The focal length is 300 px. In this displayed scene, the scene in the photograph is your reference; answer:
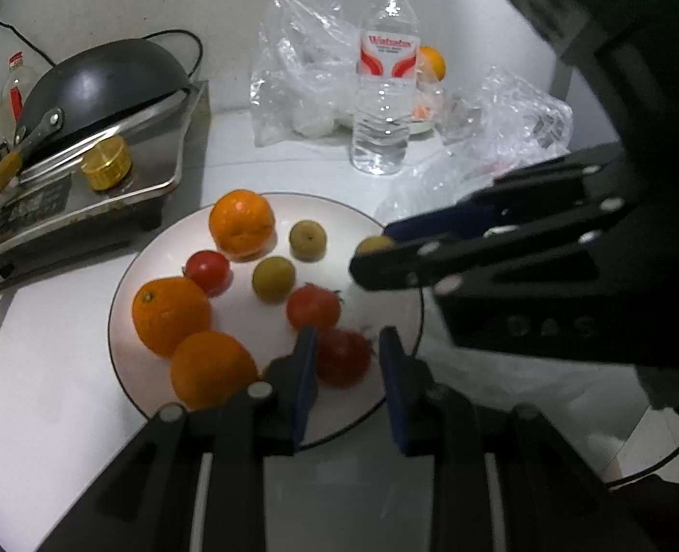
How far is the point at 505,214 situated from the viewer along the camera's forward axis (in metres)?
0.12

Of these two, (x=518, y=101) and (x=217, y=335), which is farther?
(x=518, y=101)

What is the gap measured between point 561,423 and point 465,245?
139mm

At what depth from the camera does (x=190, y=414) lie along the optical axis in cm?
7.2

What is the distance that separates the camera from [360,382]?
132mm

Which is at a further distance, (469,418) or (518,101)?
(518,101)

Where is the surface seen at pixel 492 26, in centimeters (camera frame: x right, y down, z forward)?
(39.1, -63.1, 47.6)

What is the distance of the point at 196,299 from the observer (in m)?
0.14

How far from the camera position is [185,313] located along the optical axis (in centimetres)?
12.9

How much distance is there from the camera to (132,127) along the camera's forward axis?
215mm

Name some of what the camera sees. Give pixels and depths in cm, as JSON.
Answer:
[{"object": "white plate", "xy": [365, 396], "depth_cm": 12.1}, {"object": "red tomato", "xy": [343, 358], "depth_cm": 12.6}]

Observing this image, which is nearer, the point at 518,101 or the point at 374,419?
the point at 374,419

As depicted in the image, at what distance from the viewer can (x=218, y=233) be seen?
0.17 meters

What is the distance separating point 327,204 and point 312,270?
0.163ft

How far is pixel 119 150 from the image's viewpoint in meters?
0.15

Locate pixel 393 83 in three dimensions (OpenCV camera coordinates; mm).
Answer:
(51, -183, 236)

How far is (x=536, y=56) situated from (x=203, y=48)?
0.89 meters

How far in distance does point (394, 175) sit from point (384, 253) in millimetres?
228
